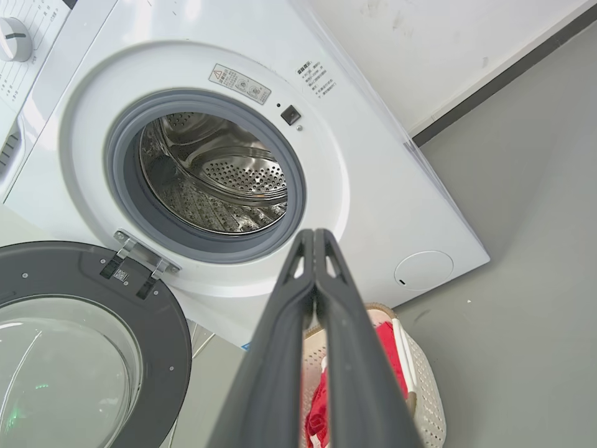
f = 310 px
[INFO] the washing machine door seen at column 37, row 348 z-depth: 19.7 in
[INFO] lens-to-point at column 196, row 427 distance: 39.3 in
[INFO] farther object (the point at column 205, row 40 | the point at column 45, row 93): the point at column 45, row 93
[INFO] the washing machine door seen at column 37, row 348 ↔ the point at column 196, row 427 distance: 26.9 in
